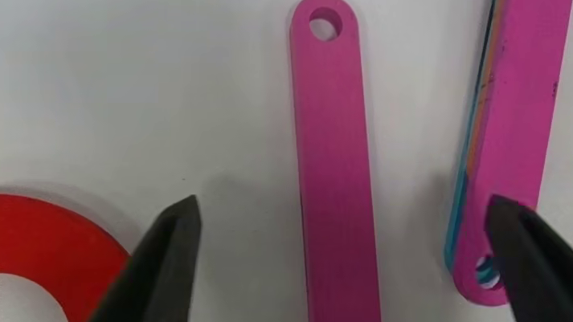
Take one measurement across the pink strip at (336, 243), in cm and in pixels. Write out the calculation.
Real size ≈ 1.8 cm
Edge pixels: (304, 246), (374, 240)
Size in pixels = √((374 − 304)² + (246 − 240)²) = 70 px
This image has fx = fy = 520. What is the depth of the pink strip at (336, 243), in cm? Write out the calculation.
Distance = focal length × real size ÷ size in pixels = 520 × 1.8 ÷ 70 = 13.4 cm
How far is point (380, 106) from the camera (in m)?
0.144
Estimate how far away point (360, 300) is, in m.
0.131
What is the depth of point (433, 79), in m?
0.147
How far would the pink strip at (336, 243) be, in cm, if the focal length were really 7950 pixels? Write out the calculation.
Distance = focal length × real size ÷ size in pixels = 7950 × 1.8 ÷ 70 = 204.4 cm
